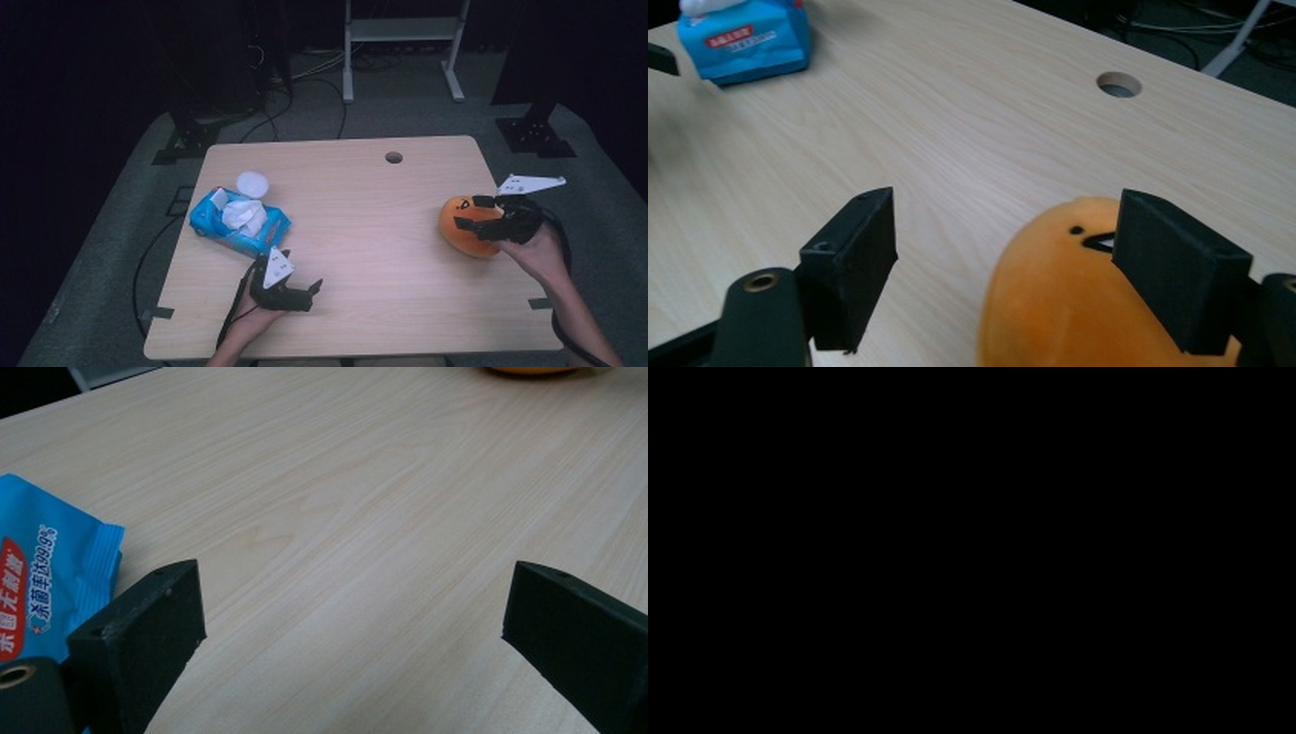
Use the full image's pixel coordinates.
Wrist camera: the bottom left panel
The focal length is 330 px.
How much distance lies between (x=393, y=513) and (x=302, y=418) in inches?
5.82

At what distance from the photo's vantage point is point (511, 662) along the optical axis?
138 millimetres

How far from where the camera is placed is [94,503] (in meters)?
0.235

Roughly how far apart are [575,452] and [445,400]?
0.387 feet

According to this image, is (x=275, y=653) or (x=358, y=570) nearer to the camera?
(x=275, y=653)

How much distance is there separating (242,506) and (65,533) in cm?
9.7

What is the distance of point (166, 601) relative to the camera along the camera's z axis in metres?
0.072

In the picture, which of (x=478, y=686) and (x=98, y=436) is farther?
(x=98, y=436)

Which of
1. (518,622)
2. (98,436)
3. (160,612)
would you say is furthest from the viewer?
(98,436)

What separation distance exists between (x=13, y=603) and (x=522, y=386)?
0.392 metres

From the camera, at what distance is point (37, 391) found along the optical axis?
54.48 inches

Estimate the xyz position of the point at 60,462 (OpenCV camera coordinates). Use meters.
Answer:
(-0.223, -0.075, 0.279)

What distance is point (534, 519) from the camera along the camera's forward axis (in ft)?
0.633

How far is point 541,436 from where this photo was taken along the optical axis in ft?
0.821

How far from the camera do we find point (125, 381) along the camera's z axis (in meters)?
0.398

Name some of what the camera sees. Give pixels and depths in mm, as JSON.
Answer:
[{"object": "blue pack", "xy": [46, 574], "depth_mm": 132}]

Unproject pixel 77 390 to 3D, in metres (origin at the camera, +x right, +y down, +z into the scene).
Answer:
(-1.119, -0.726, 1.492)

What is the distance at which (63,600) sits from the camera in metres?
0.131
